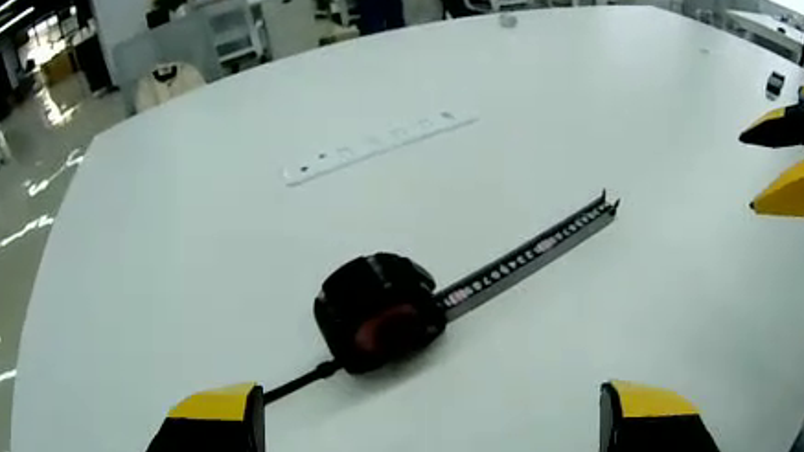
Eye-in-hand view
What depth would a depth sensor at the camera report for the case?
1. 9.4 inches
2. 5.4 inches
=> 1
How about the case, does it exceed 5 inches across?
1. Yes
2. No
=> 2
